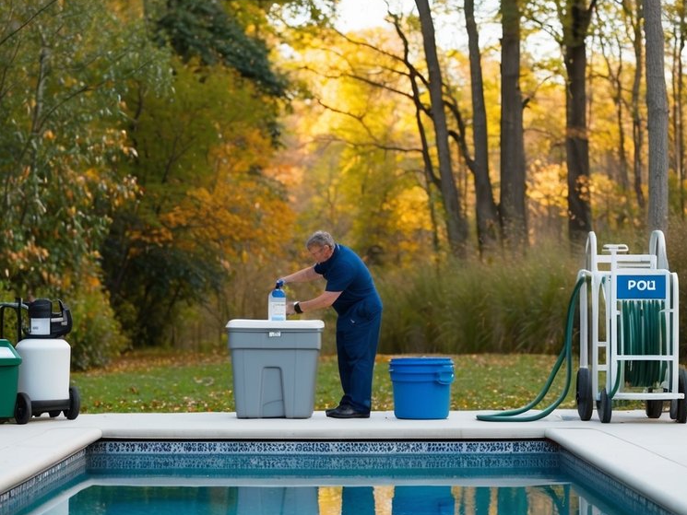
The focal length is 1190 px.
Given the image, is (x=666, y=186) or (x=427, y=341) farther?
(x=427, y=341)

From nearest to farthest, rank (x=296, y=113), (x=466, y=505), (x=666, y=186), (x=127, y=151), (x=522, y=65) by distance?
1. (x=466, y=505)
2. (x=666, y=186)
3. (x=127, y=151)
4. (x=522, y=65)
5. (x=296, y=113)

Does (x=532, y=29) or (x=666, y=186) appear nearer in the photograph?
(x=666, y=186)

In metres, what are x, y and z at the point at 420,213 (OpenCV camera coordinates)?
(2.46, -1.40, 37.86)

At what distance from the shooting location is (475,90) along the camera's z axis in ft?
80.5

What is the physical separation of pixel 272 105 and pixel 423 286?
657cm

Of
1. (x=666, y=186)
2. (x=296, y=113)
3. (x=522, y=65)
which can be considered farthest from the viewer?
(x=296, y=113)

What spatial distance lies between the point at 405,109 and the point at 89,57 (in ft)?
72.8

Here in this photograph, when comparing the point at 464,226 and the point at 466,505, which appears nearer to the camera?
the point at 466,505

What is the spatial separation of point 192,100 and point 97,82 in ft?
13.2

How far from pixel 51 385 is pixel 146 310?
1458cm

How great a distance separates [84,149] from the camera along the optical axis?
1720cm

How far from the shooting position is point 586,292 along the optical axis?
9.12m

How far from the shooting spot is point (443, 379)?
9.27 metres

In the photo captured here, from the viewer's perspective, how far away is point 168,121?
72.6 feet

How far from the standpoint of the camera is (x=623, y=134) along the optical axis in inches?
1382

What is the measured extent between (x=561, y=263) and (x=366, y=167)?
20.2 metres

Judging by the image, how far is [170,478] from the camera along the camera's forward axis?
8243 millimetres

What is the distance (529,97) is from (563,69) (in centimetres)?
208

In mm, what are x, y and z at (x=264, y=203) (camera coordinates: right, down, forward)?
(-1505, -1030, 22571)

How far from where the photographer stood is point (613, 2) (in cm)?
2967

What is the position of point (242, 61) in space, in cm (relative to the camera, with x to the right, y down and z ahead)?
(-208, -406, 2470)

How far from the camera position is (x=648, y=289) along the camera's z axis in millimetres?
8775
